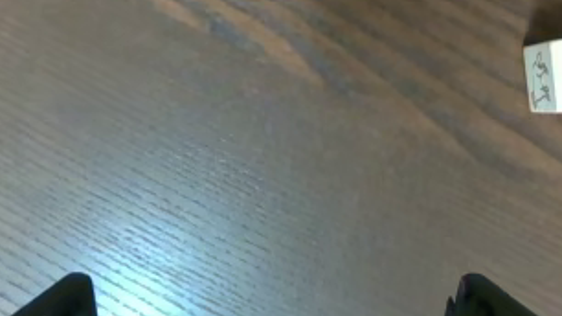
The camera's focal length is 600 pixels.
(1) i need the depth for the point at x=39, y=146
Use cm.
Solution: 28 centimetres.
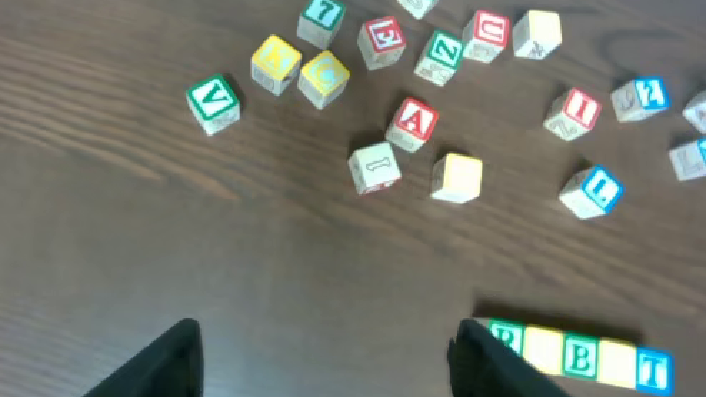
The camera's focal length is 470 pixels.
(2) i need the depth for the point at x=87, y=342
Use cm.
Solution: 32 centimetres.
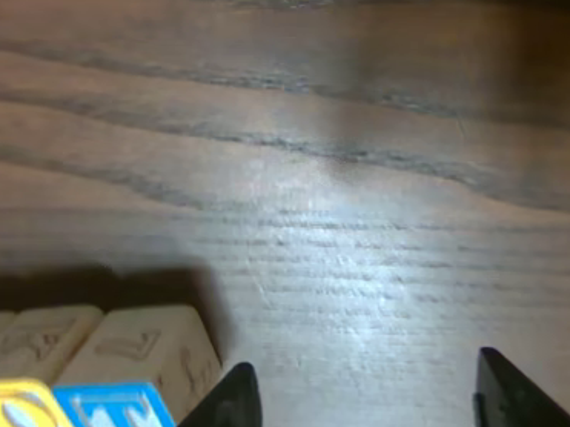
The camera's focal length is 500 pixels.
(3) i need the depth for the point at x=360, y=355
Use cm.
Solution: 15 centimetres.
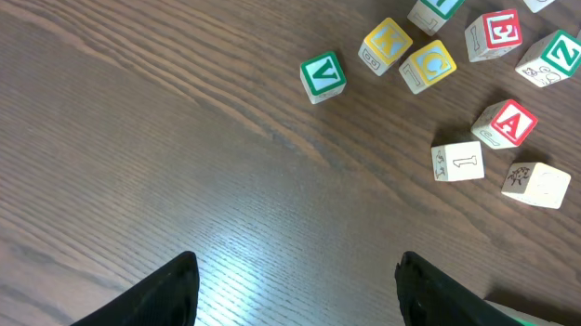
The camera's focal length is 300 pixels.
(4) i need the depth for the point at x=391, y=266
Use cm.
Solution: 27 centimetres.
